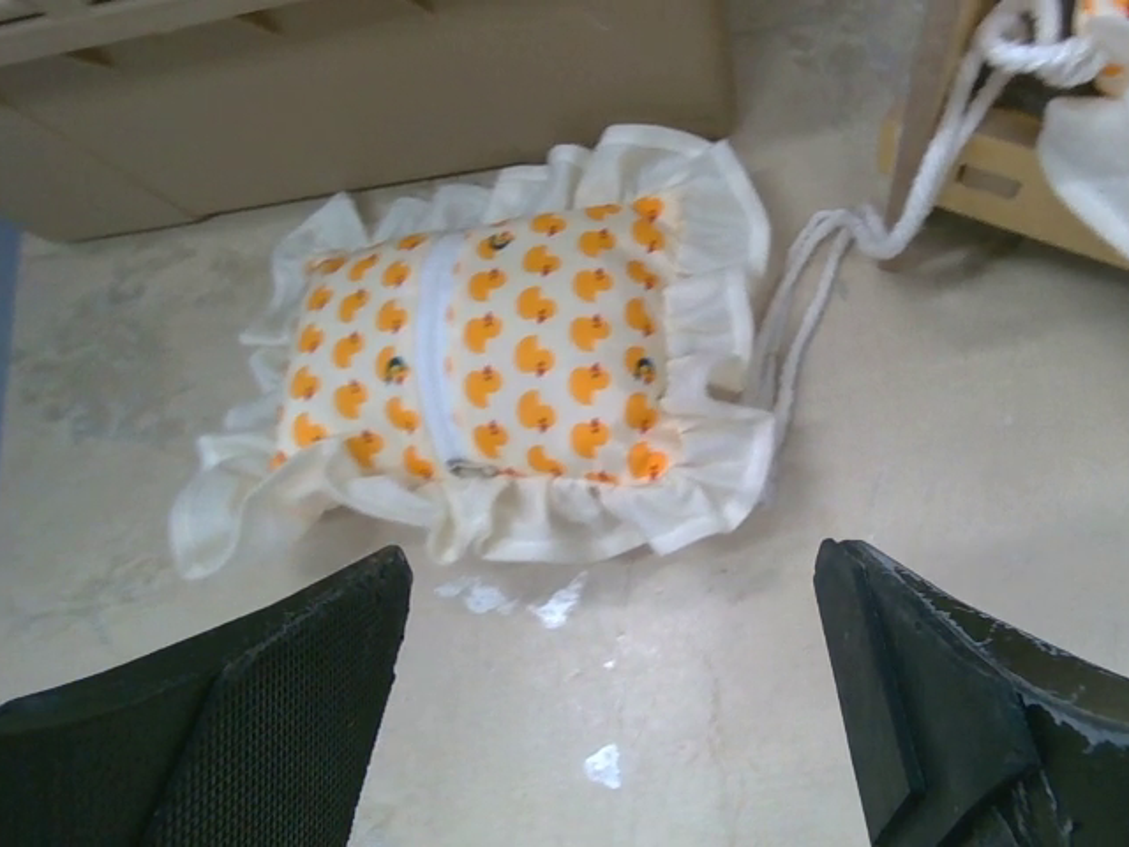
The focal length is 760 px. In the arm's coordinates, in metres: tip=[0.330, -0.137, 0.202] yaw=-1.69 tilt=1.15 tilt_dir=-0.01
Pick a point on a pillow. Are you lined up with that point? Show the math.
Pillow: pixel (496, 343)
Where the gripper would land if lowered straight down: (741, 611)
Error right in the picture ≈ -0.088 m
Error up in the picture ≈ 0.101 m
Picture right, in the arm's axes = (cos(yaw), sin(yaw)) = (cos(-1.69), sin(-1.69)) = (-0.119, -0.993)
Picture up, in the arm's axes = (-sin(yaw), cos(yaw)) = (0.993, -0.119)
Move = error right × picture right + error up × picture up = -0.088 × (-0.119, -0.993) + 0.101 × (0.993, -0.119) = (0.111, 0.075) m
Target = tip + move = (0.330, -0.137) + (0.111, 0.075) = (0.441, -0.062) m
Length of the move = √(0.111² + 0.075²) = 0.134 m
Lined up (within 0.02 m)? 0.134 ≥ 0.02, so no
